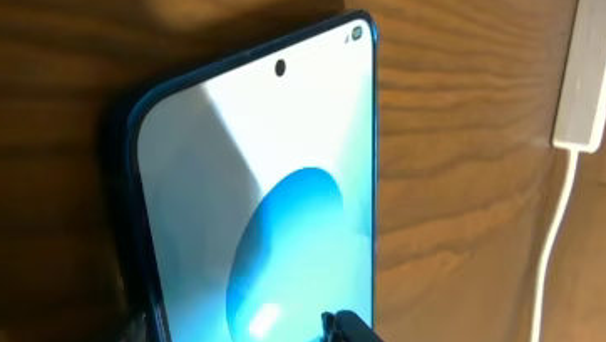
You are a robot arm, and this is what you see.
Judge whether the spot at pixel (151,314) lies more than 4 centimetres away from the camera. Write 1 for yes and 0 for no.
1
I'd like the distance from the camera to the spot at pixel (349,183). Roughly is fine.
13 centimetres
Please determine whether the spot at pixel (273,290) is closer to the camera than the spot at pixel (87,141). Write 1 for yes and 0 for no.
0
